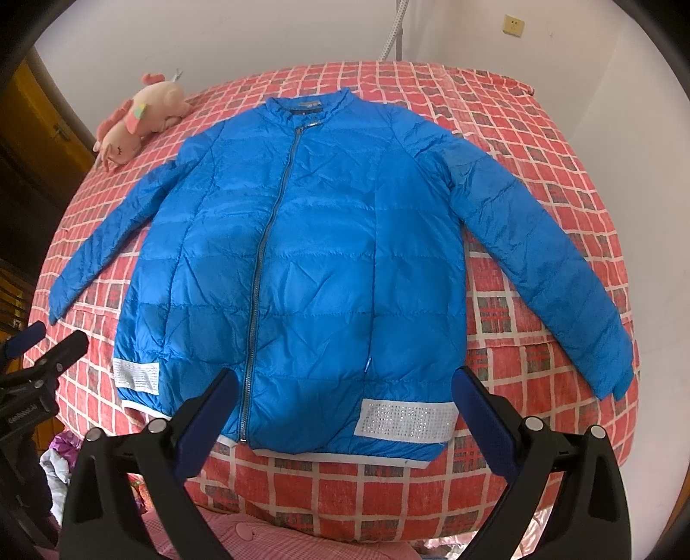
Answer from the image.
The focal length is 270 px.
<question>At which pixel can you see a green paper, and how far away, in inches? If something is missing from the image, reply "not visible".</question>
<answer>not visible</answer>
